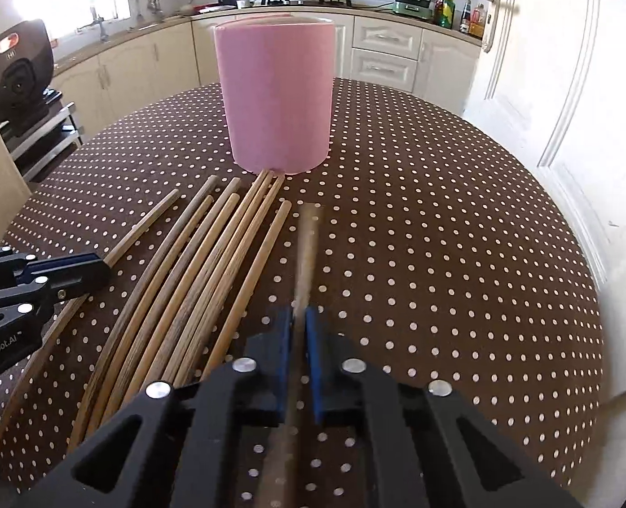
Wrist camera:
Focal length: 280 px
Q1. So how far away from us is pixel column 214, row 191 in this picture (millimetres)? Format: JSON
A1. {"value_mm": 179}

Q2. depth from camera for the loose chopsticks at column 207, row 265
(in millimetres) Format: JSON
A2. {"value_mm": 136}

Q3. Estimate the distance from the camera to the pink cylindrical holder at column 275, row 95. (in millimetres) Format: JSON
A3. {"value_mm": 144}

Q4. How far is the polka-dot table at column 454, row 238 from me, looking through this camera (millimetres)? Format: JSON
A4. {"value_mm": 161}

